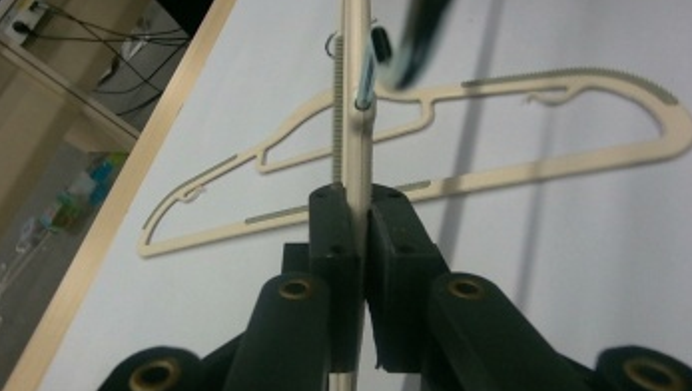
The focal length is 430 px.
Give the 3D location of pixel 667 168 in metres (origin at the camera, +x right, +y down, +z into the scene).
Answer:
(0.163, -0.014, 0.229)

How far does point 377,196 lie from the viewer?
0.370 feet

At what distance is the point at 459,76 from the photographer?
319 millimetres

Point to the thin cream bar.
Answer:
[351,130]

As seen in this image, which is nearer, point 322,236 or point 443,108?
point 322,236

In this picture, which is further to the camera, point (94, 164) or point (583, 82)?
point (94, 164)

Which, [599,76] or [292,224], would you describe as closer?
[599,76]

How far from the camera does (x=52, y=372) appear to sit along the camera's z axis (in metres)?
0.379

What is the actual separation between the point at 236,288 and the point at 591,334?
22.8 centimetres

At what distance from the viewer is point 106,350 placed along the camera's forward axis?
14.15 inches

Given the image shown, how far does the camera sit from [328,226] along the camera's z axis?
90 mm

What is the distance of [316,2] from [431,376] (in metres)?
0.450

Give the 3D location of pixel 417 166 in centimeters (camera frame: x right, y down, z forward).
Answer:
(4.8, -2.0, 29.9)

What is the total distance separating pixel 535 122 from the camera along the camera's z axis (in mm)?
274

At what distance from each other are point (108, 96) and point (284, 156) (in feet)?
6.479

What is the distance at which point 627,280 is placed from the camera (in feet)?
0.700

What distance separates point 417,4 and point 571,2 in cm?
12.3

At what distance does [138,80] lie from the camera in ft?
6.439
